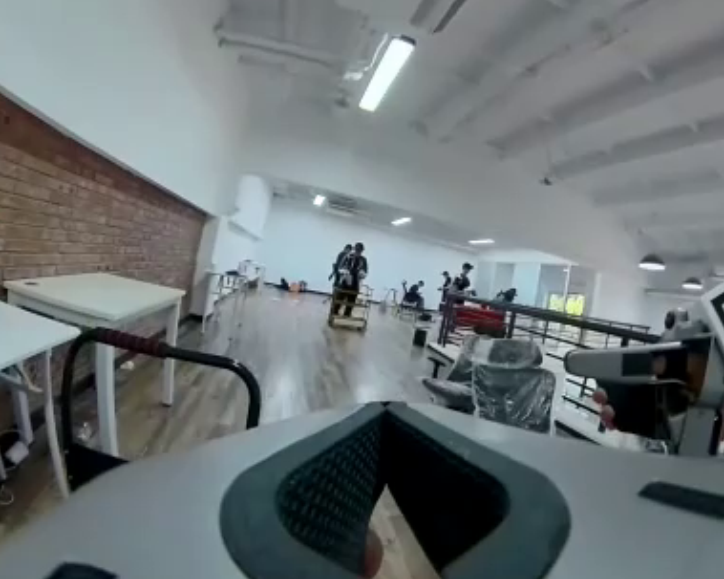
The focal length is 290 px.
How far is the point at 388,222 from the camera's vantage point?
5.515 metres

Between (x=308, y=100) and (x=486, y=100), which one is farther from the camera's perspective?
(x=308, y=100)

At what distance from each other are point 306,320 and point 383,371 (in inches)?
91.03

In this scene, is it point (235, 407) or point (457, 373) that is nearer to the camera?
point (235, 407)

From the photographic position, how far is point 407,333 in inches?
214.88

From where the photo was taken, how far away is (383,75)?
83.08 inches

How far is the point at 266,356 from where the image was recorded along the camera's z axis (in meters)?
2.946

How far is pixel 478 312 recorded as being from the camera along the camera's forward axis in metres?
4.333

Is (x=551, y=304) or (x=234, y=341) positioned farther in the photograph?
(x=551, y=304)

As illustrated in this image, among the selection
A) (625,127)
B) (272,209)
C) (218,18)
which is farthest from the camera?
(272,209)

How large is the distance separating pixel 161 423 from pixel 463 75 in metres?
4.004

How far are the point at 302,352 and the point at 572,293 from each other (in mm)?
4725

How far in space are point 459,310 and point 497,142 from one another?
109.89 inches

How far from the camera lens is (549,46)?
70.49 inches

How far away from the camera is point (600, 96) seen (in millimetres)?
2260

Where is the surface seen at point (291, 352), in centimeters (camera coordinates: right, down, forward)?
(-80.2, 72.1, 322.5)

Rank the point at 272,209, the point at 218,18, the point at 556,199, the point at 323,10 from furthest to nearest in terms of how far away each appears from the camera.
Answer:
the point at 272,209 > the point at 556,199 > the point at 323,10 > the point at 218,18

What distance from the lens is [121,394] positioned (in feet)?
4.988

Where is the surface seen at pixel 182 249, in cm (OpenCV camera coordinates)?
(-192.7, -40.5, 281.5)

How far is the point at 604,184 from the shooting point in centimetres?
391.1

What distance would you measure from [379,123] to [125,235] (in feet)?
11.619

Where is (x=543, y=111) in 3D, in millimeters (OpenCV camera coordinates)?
(2303, -2245, 2876)

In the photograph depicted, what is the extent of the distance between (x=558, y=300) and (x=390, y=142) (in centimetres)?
407.6
